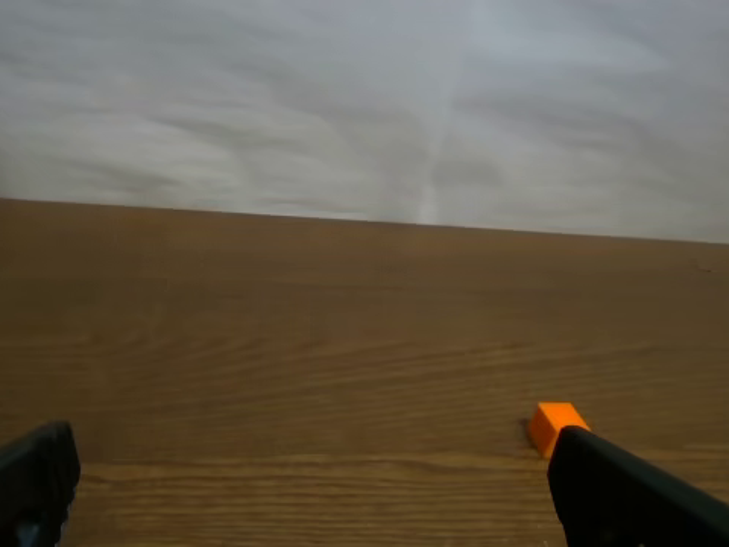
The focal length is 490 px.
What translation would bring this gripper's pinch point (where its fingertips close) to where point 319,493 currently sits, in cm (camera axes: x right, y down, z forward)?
(-1.6, 9.5, 19.6)

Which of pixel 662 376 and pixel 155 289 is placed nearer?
pixel 155 289

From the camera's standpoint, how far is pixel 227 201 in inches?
24.21

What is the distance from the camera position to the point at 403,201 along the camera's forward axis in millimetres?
670

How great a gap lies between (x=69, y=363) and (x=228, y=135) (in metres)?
0.335

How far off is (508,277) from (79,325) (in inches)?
17.92

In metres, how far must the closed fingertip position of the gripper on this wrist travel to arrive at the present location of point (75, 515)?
0.229

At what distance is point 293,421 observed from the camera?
0.336 metres

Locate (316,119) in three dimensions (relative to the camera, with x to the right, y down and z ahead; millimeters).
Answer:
(-58, -185, 589)

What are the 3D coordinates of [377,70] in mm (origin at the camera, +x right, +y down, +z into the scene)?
(14, -236, 577)

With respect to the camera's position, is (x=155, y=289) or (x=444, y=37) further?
(x=444, y=37)

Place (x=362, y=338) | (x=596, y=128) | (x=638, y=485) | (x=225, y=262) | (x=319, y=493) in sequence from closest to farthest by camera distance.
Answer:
(x=638, y=485) < (x=319, y=493) < (x=362, y=338) < (x=225, y=262) < (x=596, y=128)

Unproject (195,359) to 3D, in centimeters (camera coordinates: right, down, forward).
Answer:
(-13.2, 6.7, 37.0)

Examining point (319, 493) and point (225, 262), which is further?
point (225, 262)

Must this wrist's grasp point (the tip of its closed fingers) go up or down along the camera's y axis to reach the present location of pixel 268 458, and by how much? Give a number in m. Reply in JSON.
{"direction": "down", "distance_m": 0.081}

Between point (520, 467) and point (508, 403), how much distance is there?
63 mm

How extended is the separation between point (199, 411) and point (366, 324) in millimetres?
180

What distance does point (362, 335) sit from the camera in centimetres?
44.1

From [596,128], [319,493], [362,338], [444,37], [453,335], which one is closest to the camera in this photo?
[319,493]

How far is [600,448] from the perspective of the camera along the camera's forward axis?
0.289 ft

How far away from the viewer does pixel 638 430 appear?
1.307 ft

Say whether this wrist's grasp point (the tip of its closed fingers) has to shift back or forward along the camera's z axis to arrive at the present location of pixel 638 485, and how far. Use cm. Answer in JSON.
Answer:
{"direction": "back", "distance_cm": 1.9}

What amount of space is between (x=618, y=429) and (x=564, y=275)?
264mm

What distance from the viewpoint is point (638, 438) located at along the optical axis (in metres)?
0.391

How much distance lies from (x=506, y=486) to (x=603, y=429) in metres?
0.114

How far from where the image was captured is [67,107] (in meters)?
0.515

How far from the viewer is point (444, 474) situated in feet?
1.060
